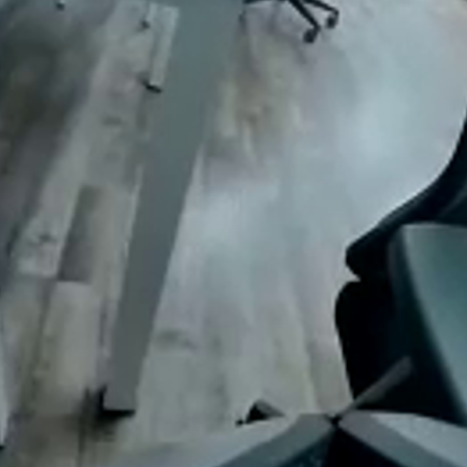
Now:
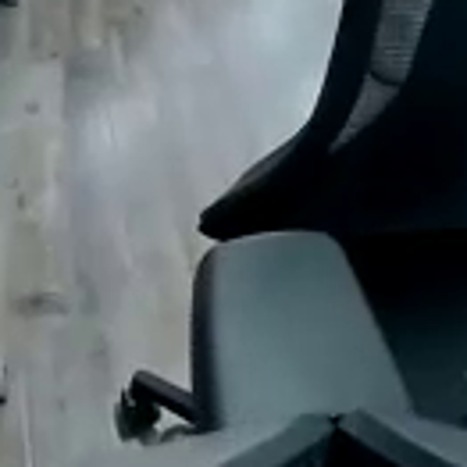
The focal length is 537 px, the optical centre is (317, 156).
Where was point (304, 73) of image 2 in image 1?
[410, 167]
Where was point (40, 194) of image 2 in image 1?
[177, 251]
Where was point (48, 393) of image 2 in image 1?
[171, 414]
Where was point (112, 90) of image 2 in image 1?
[242, 173]
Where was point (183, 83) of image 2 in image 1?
[304, 173]
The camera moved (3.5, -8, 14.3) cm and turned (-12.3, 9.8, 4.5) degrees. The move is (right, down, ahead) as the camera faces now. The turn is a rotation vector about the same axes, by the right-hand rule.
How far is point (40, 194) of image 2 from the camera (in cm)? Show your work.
In image 1: (177, 251)
Lens distortion: too large to triangulate
Depth by eye ≈ 96.1 cm
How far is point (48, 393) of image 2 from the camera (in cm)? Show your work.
In image 1: (171, 414)
Lens distortion: too large to triangulate
Depth by eye ≈ 71.6 cm
